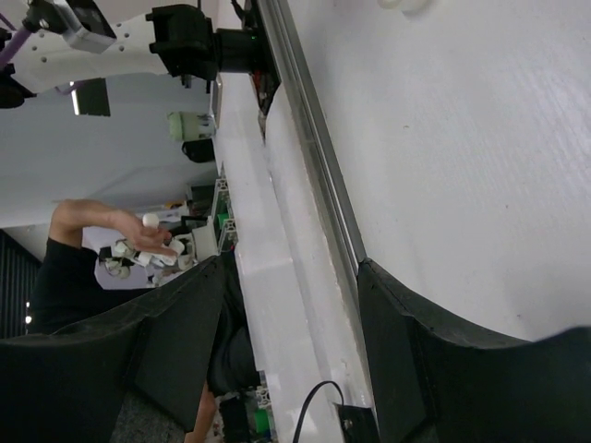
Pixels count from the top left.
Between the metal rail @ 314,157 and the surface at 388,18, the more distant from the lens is the metal rail @ 314,157.
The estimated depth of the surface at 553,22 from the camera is 16.3 cm.
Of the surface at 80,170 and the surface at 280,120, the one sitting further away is the surface at 80,170.
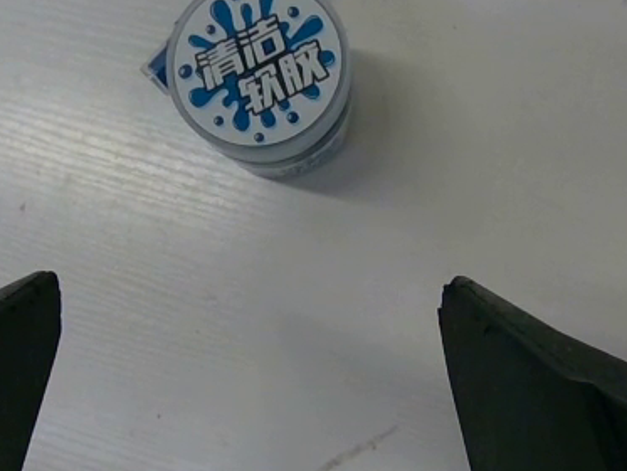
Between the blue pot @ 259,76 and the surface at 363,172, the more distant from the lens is the surface at 363,172.
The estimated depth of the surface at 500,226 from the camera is 28.3 cm.
